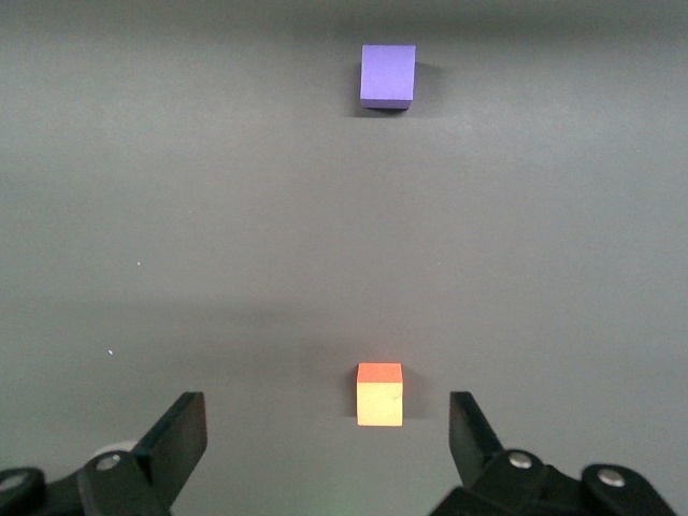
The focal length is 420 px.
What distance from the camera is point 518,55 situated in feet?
1.70

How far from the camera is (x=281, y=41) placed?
53.6 centimetres

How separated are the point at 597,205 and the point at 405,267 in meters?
0.26

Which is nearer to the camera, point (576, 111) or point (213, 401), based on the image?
point (576, 111)

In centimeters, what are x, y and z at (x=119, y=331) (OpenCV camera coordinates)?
(-34.2, 10.8, 62.2)

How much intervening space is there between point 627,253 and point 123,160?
0.70 metres

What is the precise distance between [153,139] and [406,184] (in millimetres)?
353

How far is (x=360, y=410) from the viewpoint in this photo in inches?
21.76

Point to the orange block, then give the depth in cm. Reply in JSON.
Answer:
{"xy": [378, 395], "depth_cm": 55.0}

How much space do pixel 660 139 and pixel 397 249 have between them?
360mm

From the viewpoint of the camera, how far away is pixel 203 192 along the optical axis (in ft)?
1.89

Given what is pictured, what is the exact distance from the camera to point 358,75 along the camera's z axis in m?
0.54

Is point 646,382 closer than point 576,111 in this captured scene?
No

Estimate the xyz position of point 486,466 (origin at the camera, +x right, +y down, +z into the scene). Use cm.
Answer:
(3.8, 5.6, 11.1)

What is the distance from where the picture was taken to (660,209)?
1.758 feet

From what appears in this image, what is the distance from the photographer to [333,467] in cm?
63.3

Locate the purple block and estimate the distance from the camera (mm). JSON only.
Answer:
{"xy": [387, 75], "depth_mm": 477}

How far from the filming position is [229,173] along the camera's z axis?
570 mm

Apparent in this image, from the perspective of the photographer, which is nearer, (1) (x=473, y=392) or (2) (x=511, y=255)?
(2) (x=511, y=255)
